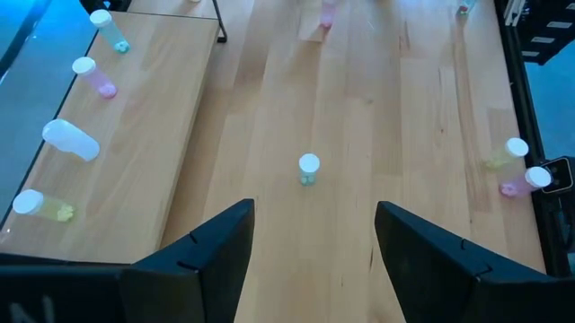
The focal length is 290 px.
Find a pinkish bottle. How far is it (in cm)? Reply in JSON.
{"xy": [84, 67], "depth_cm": 38.1}
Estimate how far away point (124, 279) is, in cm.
3.6
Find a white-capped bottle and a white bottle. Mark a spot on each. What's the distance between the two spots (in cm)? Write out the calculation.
White-capped bottle: at (32, 203), depth ≈ 31.2 cm
White bottle: at (63, 135), depth ≈ 34.9 cm
Offset in the image plane ≈ 7.8 cm
Depth offset = 34.9 - 31.2 = 3.7 cm
Straight-line distance = √(offset in the image plane² + depth offset²) = √(7.8² + 3.7²) = 8.6 cm
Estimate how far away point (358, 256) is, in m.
0.39
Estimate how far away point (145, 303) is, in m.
0.04
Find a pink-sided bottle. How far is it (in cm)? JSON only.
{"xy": [326, 22], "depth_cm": 54.2}
